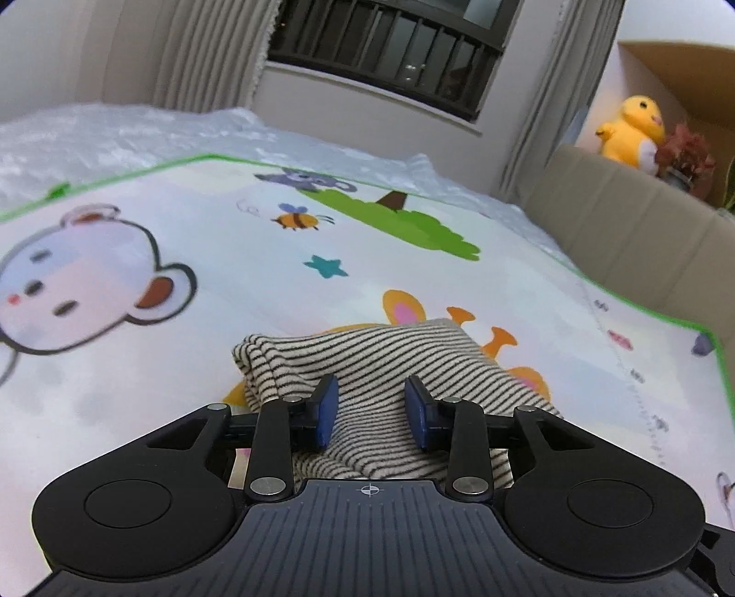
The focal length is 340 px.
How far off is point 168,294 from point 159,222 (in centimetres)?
12.5

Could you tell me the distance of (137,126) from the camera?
616 mm

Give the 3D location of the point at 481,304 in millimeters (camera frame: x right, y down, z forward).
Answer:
(124, 2, 365)

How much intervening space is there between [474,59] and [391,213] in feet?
5.988

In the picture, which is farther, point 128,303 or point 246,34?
point 246,34

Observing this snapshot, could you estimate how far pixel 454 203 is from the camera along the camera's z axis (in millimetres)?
766

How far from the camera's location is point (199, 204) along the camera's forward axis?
1.175 feet

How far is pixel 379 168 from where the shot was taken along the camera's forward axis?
830mm

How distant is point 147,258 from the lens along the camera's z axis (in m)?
0.247

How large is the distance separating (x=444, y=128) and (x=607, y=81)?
103.7 cm

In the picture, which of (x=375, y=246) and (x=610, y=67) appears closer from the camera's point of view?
(x=375, y=246)

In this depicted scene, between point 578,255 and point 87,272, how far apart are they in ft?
3.468

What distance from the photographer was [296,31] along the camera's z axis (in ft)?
5.037

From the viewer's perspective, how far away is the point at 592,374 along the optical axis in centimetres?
32.8

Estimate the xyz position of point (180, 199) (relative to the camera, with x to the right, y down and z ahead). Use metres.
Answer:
(-0.224, -0.122, 0.354)

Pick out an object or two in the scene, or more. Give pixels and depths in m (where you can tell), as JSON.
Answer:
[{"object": "barred window", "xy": [390, 49]}, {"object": "yellow plush duck", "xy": [633, 132], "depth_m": 0.796}, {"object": "beige padded headboard", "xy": [643, 238], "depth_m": 0.622}, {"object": "folded black-and-cream striped garment", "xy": [368, 363]}, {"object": "cartoon play mat", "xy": [184, 221], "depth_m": 0.318}]

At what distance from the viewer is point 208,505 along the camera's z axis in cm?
5.1

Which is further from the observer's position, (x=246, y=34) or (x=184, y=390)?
(x=246, y=34)
